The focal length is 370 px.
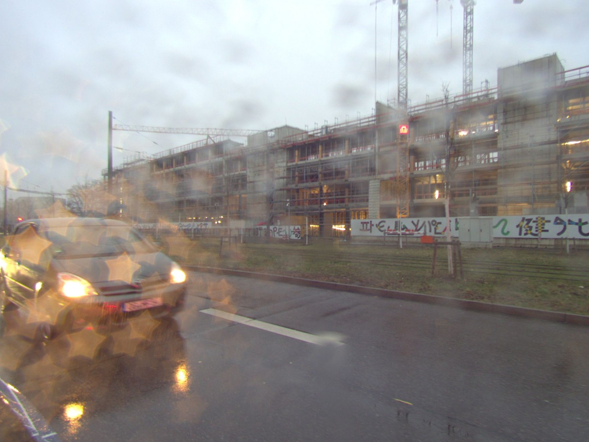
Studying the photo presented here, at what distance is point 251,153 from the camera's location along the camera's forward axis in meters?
72.5

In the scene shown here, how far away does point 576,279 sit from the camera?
11.0m

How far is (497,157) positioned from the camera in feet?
134

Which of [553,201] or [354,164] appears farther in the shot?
[354,164]

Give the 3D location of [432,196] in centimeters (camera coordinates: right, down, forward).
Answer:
(1773, -303, 4649)

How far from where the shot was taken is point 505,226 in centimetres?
3400

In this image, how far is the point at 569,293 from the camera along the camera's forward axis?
8.12m

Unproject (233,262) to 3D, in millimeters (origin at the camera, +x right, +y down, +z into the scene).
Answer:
(-2642, 1726, 16150)

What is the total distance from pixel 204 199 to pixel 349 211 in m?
37.4

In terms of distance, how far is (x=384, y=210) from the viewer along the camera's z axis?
53.4m

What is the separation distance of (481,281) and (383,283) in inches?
126

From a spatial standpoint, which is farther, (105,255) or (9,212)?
(9,212)

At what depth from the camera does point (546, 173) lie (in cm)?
3754

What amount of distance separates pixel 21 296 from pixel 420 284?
782 centimetres

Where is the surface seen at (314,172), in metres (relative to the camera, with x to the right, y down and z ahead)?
(3.66, -8.41, 65.27)

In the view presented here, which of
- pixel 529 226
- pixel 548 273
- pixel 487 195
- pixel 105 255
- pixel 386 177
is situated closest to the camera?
pixel 105 255

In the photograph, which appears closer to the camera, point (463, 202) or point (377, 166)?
point (463, 202)

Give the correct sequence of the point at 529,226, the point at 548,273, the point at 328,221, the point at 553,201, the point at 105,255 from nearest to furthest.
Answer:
the point at 105,255 → the point at 548,273 → the point at 529,226 → the point at 553,201 → the point at 328,221

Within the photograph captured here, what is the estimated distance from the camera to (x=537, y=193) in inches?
1504

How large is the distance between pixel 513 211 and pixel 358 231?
17474 mm

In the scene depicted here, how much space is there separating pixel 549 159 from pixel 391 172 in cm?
1881

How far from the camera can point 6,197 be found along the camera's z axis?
55.5 m

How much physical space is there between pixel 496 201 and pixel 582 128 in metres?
10.9
